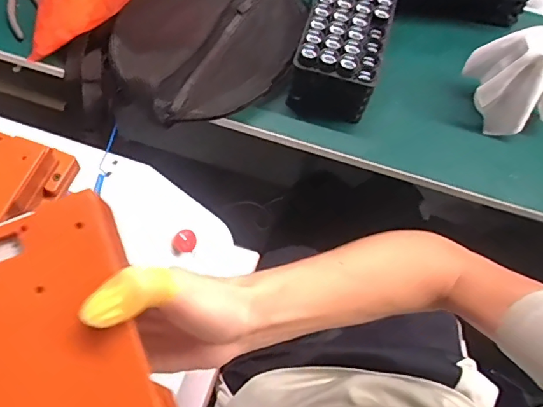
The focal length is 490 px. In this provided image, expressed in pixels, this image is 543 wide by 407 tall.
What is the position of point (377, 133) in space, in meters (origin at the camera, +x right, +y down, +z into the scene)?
(0.133, -0.088, 0.627)

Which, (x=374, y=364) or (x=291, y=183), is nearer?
(x=374, y=364)

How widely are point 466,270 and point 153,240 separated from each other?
0.358m

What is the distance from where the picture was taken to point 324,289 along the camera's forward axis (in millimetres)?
366

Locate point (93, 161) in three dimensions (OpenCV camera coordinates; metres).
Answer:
(-0.212, -0.050, 0.574)

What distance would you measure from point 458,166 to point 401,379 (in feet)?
0.871

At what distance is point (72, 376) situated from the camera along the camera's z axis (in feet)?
0.759

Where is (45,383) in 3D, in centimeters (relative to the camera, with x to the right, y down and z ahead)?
(-10.9, 8.7, 23.1)

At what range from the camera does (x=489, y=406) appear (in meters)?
0.647

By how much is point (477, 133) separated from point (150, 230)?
17.23 inches

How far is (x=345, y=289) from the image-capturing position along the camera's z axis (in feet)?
1.247

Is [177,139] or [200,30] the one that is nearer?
[200,30]

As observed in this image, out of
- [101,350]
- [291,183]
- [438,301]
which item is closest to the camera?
[101,350]

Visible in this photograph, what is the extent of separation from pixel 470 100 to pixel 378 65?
141 mm

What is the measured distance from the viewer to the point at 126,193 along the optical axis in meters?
0.592

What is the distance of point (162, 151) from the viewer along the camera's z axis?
1.305 m

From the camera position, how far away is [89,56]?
2.001ft

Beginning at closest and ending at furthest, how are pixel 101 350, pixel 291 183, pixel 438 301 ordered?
pixel 101 350
pixel 438 301
pixel 291 183

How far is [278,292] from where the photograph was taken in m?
0.329

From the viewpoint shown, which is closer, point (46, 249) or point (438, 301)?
point (46, 249)

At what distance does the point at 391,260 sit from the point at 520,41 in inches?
13.33

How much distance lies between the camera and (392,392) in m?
0.577

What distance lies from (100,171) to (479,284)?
0.421 metres
